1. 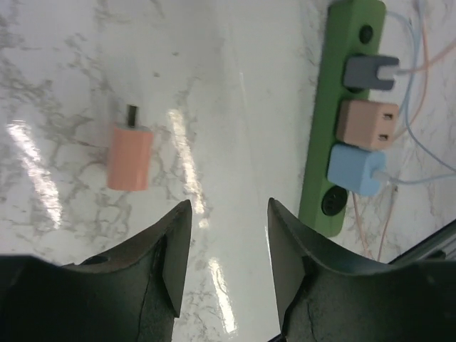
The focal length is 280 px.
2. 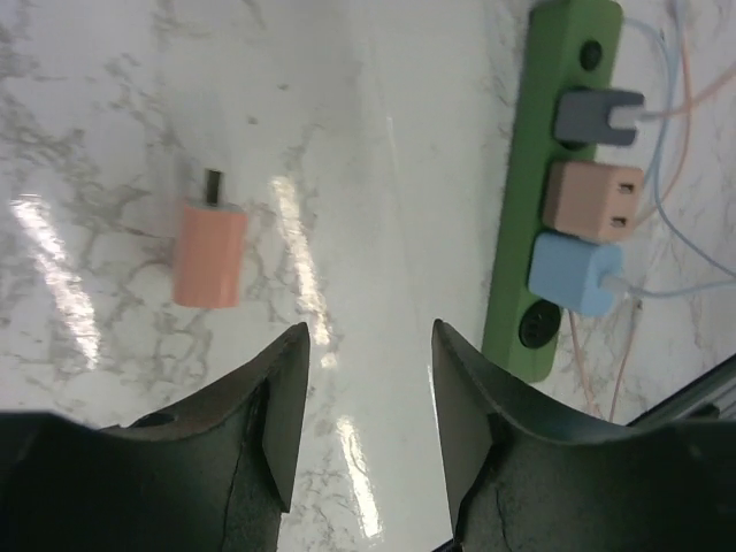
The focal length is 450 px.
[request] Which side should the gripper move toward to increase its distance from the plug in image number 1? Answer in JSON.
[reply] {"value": "left"}
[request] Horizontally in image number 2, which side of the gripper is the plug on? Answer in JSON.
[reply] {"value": "right"}
